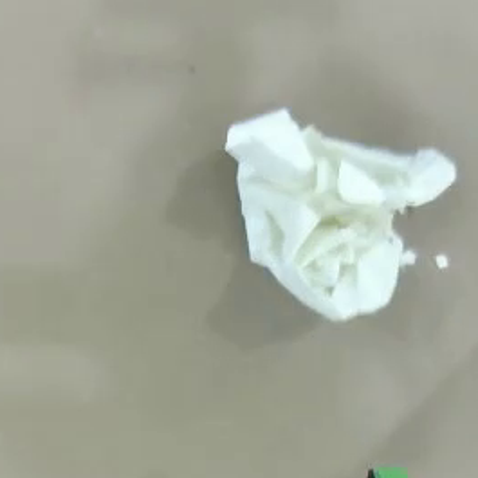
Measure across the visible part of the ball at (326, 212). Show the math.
True size ~ 5.2 cm
Edge pixels: (303, 301), (345, 141)
Apparent size = sqrt((345 - 303)**2 + (301 - 141)**2) = 165 px
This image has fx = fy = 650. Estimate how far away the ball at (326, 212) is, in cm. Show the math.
Distance = focal length * true size / apparent size = 650 * 5.2 / 165 = 20.5 cm
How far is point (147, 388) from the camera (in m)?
0.25
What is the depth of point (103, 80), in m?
0.20
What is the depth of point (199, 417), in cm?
25.1
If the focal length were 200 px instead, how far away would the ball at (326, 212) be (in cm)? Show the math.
Distance = focal length * true size / apparent size = 200 * 5.2 / 165 = 6.3 cm
